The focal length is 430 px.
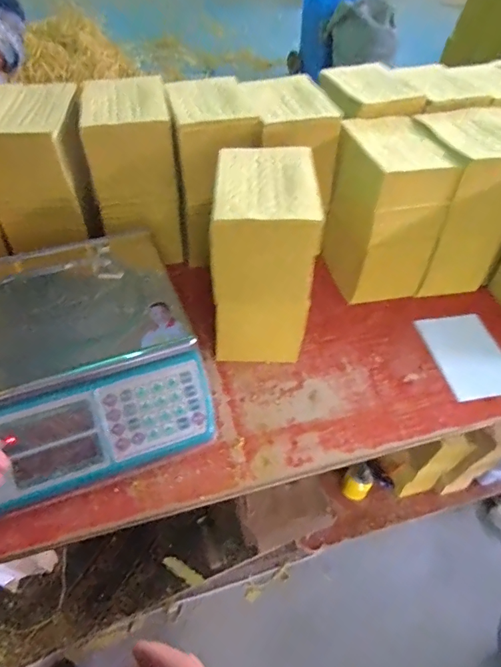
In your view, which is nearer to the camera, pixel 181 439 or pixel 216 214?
pixel 216 214

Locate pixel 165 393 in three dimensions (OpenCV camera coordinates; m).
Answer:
(-0.100, 0.071, 0.503)

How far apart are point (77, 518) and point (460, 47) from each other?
2484mm

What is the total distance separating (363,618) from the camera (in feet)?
3.892

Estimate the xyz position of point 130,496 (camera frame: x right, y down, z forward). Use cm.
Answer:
(-13.8, 18.9, 49.6)

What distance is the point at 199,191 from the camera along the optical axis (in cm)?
64.8

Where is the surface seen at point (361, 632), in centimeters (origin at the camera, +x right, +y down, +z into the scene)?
(30.2, 81.2, 117.0)

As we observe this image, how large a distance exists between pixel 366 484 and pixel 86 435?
0.706 metres

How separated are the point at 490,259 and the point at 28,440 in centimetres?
70.8

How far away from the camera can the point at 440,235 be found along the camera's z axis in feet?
2.126

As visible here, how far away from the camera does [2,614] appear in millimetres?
833

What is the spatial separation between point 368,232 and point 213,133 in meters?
0.256

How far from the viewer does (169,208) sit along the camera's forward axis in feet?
2.228

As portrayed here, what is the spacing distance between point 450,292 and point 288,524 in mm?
584

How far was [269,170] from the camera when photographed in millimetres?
524

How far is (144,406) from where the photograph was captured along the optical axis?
0.498 meters

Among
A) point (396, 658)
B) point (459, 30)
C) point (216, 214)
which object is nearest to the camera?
point (216, 214)

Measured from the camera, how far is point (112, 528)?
0.481 metres

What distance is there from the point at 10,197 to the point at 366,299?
548 millimetres

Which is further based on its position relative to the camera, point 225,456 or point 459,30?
point 459,30

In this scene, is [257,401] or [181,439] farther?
[257,401]

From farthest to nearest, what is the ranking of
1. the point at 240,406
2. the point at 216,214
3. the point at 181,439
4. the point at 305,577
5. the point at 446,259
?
the point at 305,577
the point at 446,259
the point at 240,406
the point at 181,439
the point at 216,214

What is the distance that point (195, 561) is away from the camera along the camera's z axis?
91.0cm
